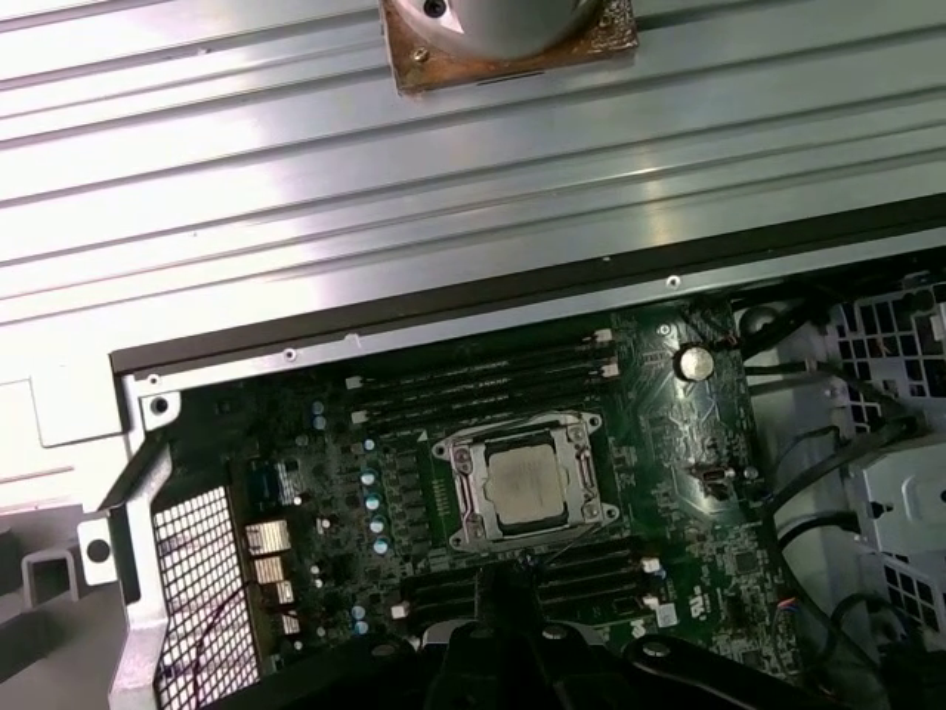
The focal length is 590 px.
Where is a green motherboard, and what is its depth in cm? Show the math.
Pixel: (583, 444)
Edges: (246, 572), (763, 480)
Apparent size = √((763 - 246)² + (572 - 480)²) = 525 px
Real size ≈ 31.2 cm
Depth = focal length × real size / apparent size = 590 × 31.2 / 525 = 35.1 cm
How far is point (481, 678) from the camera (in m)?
0.093
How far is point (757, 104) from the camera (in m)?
0.383
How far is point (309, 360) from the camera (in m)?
0.211
